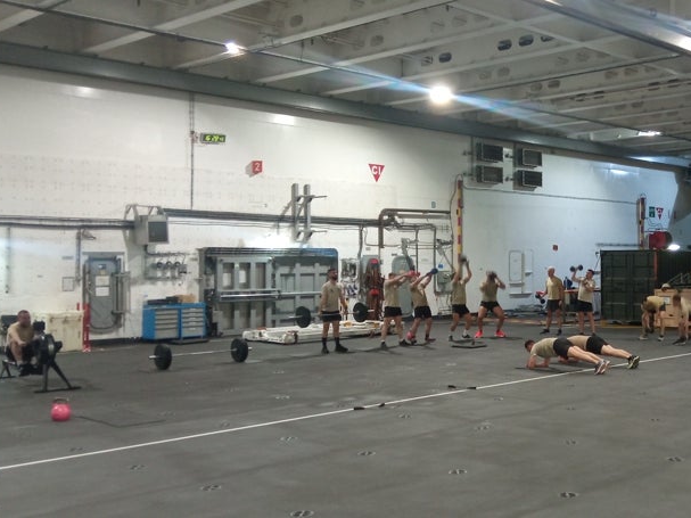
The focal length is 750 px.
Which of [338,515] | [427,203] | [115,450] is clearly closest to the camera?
[338,515]

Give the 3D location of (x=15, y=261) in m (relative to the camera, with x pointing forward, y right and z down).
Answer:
(13.76, -6.01, 0.04)

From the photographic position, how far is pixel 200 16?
12.4m

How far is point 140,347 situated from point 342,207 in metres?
6.52

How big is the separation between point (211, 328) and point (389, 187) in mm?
6448

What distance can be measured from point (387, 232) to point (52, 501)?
50.6 feet

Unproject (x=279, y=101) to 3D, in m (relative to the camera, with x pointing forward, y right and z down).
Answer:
(17.36, -1.52, -3.62)

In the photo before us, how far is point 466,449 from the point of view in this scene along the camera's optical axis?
20.6 feet

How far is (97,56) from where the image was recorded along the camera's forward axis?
14.7 m

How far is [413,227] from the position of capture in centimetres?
2043

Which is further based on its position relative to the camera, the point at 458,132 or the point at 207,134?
the point at 458,132

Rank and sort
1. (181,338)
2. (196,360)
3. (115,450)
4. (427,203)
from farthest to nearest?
(427,203) > (181,338) > (196,360) > (115,450)

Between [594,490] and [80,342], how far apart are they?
438 inches

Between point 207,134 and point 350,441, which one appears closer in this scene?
point 350,441

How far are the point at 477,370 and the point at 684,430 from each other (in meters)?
4.40

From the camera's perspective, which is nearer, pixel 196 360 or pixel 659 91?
pixel 196 360

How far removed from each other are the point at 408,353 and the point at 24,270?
7.18m

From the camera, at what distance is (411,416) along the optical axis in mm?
7735

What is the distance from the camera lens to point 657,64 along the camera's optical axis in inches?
611

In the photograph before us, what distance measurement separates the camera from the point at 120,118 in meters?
15.1

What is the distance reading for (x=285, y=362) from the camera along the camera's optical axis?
12.3 meters

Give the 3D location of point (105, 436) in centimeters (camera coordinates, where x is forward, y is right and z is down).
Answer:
(696, -221, 164)

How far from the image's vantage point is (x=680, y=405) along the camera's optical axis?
813cm
